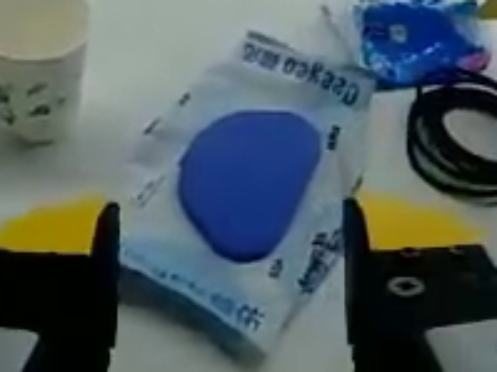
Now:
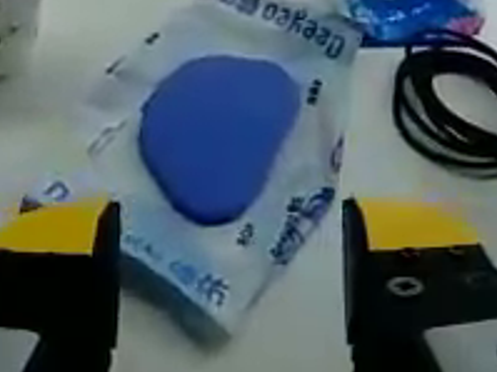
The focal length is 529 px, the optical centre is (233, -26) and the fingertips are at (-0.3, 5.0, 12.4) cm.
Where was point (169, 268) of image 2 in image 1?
[211, 301]
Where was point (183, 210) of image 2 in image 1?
[221, 251]
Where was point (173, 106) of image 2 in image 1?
[207, 158]
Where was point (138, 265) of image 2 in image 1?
[183, 299]
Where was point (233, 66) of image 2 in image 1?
[259, 119]
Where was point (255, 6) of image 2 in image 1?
[276, 62]
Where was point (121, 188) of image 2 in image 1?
[164, 234]
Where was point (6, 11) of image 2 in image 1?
[54, 86]
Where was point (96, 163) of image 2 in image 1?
[141, 214]
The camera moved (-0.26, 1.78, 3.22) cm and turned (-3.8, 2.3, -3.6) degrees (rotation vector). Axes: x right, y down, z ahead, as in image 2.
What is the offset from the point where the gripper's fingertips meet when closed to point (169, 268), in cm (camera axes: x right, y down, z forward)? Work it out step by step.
Match in image 1: (211, 301)
Lens distortion: too large to triangulate
Estimated depth ≈ 19.0 cm
Right of the camera ≈ -2.6 cm
Down from the camera ≈ 12.0 cm
Offset = (right, down, depth) − fingertips = (-2.6, 12.0, 19.0) − (-0.3, 5.0, 12.4) = (-2.3, 7.0, 6.6) cm
Would closing now pinch that exact spot? no
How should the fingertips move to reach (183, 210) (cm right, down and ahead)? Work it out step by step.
Match in image 1: (221, 251)
Lens distortion: too large to triangulate
Estimated depth ≈ 22.0 cm
Right of the camera ≈ -2.2 cm
Down from the camera ≈ 10.6 cm
Offset = (right, down, depth) − fingertips = (-2.2, 10.6, 22.0) − (-0.3, 5.0, 12.4) = (-1.9, 5.6, 9.6) cm
Would closing now pinch that exact spot? no
